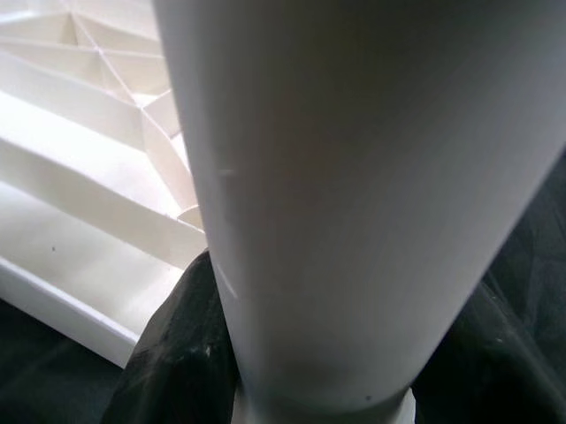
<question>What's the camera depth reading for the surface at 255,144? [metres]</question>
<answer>0.051</answer>
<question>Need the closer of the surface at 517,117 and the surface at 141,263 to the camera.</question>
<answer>surface at 517,117</answer>
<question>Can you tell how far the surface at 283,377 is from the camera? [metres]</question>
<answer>0.059</answer>
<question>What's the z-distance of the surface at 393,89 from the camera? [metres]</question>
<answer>0.044</answer>
